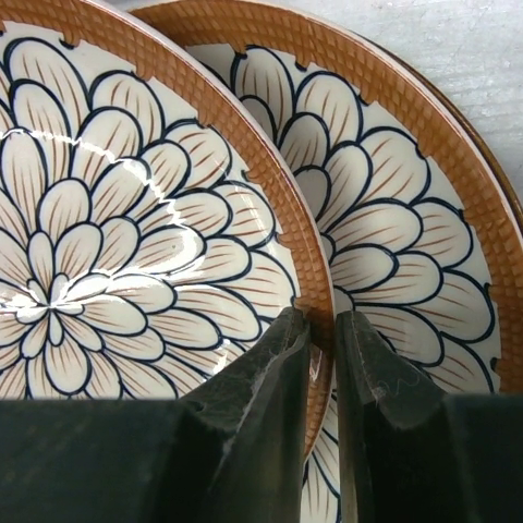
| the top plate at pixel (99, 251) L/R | Left |
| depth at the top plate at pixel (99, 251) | 6.5 in |
